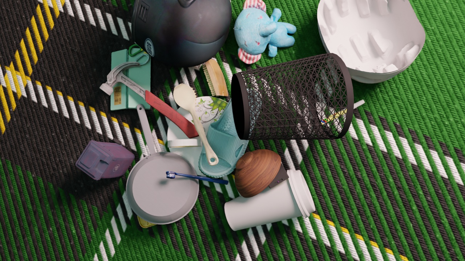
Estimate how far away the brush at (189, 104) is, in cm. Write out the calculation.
Edges: (178, 84), (218, 163)
Actual span across the view ≈ 23.6 cm
Span in pixels = √((218 - 178)² + (163 - 84)²) = 89 px
Focal length ≈ 330 px
Distance from the camera = focal length × actual span / span in pixels = 330 × 23.6 / 89 = 87.5 cm
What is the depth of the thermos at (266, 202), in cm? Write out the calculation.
Edges: (225, 217), (309, 189)
Actual span across the view ≈ 23.6 cm
Span in pixels = √((309 - 225)² + (217 - 189)²) = 89 px
Distance from the camera = focal length × actual span / span in pixels = 330 × 23.6 / 89 = 87.5 cm
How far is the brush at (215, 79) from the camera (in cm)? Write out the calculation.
Edges: (210, 59), (222, 96)
Actual span across the view ≈ 11.6 cm
Span in pixels = √((222 - 210)² + (96 - 59)²) = 39 px
Distance from the camera = focal length × actual span / span in pixels = 330 × 11.6 / 39 = 98.2 cm
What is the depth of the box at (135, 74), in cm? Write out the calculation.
Edges: (132, 47), (132, 108)
Actual span across the view ≈ 18.6 cm
Span in pixels = 108 - 47 = 61 px
Distance from the camera = focal length × actual span / span in pixels = 330 × 18.6 / 61 = 100.6 cm
